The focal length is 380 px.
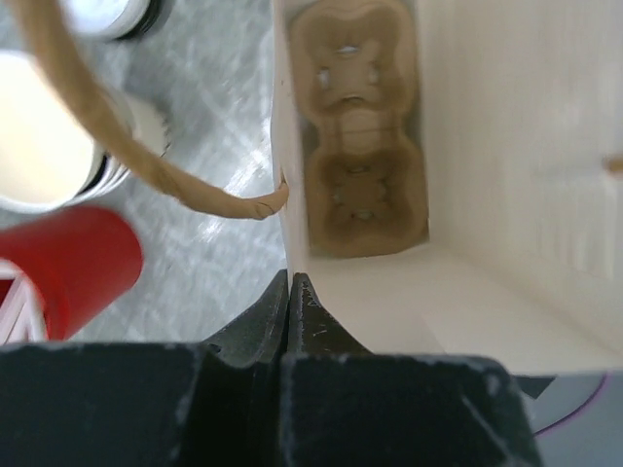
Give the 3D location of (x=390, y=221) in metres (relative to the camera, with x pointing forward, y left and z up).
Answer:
(0.335, -0.071, 0.013)

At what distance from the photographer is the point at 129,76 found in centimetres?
36.7

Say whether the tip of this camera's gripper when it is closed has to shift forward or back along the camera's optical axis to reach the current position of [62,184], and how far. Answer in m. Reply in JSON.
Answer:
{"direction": "forward", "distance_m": 0.077}

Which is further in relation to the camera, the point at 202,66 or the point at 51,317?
the point at 202,66

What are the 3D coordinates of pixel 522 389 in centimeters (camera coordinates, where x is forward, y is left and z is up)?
(44.7, -25.1, -18.2)

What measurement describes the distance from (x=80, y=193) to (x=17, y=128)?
0.048m

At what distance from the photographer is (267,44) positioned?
35.9 centimetres

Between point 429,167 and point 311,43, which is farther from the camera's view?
point 429,167

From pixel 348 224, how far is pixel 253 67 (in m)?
0.177

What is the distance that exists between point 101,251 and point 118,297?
0.214ft

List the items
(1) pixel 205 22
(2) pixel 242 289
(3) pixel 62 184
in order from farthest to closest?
1. (2) pixel 242 289
2. (1) pixel 205 22
3. (3) pixel 62 184

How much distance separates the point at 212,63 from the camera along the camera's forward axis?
36.3 centimetres

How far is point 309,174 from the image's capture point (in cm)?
32.1

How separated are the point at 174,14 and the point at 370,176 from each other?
23.9cm

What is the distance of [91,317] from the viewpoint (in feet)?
1.104

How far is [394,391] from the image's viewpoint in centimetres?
3.2

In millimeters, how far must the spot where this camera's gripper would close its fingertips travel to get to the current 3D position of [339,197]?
193

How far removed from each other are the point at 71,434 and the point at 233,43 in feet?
1.273

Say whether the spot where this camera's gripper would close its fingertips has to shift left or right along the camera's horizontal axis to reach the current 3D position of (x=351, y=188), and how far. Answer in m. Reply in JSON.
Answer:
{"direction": "right", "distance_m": 0.042}

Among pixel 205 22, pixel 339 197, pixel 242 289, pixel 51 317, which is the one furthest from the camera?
pixel 242 289

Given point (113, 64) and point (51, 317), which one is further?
point (113, 64)

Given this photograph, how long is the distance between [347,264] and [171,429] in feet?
1.024

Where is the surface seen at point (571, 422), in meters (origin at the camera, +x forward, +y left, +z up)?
(0.459, -0.319, -0.228)

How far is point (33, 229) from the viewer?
0.308 metres

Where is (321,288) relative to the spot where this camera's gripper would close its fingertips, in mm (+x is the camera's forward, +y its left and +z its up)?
(151, -15, -24)

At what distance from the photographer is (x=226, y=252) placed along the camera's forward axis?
411 mm

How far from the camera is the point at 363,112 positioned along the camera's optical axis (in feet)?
0.999
